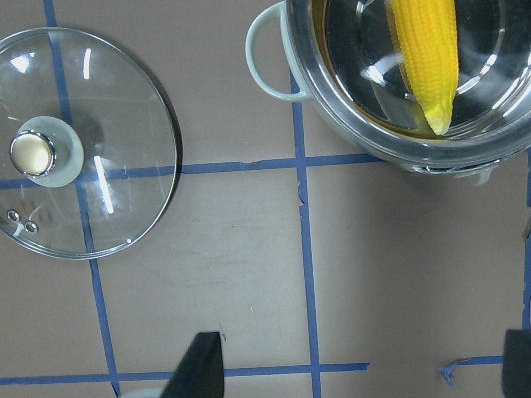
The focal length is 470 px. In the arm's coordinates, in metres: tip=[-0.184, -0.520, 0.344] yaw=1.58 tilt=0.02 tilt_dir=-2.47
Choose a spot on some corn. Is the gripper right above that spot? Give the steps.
Corn: at (423, 15)
Going straight down, the gripper lands at: (350, 202)
Error right in the image ~ 0.057 m
Error up in the image ~ 0.162 m
Image right, in the arm's axes = (cos(yaw), sin(yaw)) = (cos(1.58), sin(1.58)) = (-0.009, 1.000)
Image up, in the arm's axes = (-sin(yaw), cos(yaw)) = (-1.000, -0.009)
Move = error right * image right + error up * image up = 0.057 * (-0.009, 1.000) + 0.162 * (-1.000, -0.009) = (-0.163, 0.056) m
Target = tip + move = (-0.184, -0.520) + (-0.163, 0.056) = (-0.347, -0.464) m
Distance to move = sqrt((-0.163)**2 + 0.056**2) = 0.172 m
Lined up (within 0.02 m)? 0.172 >= 0.02, so no
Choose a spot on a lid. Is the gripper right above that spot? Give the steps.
Lid: at (90, 155)
Going straight down, the gripper lands at: (350, 202)
Error right in the image ~ -0.275 m
Error up in the image ~ 0.054 m
Image right, in the arm's axes = (cos(yaw), sin(yaw)) = (cos(1.58), sin(1.58)) = (-0.009, 1.000)
Image up, in the arm's axes = (-sin(yaw), cos(yaw)) = (-1.000, -0.009)
Move = error right * image right + error up * image up = -0.275 * (-0.009, 1.000) + 0.054 * (-1.000, -0.009) = (-0.052, -0.275) m
Target = tip + move = (-0.184, -0.520) + (-0.052, -0.275) = (-0.236, -0.795) m
Distance to move = sqrt((-0.052)**2 + (-0.275)**2) = 0.280 m
Lined up (within 0.02 m)? 0.280 >= 0.02, so no
